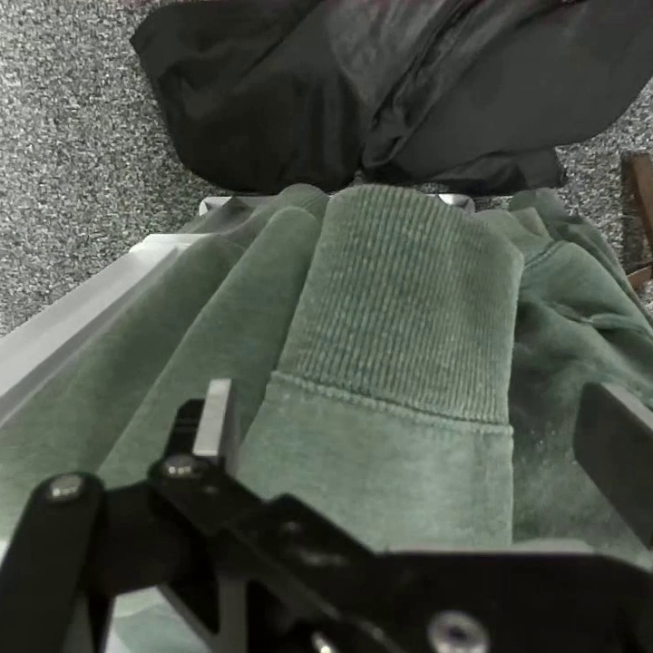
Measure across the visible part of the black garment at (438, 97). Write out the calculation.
True span ≈ 57.6 cm
Edges: (156, 97), (635, 97)
Span in the image = 635 − 156 = 479 px
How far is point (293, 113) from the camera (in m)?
0.695
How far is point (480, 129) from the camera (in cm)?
69.4
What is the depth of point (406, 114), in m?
0.670
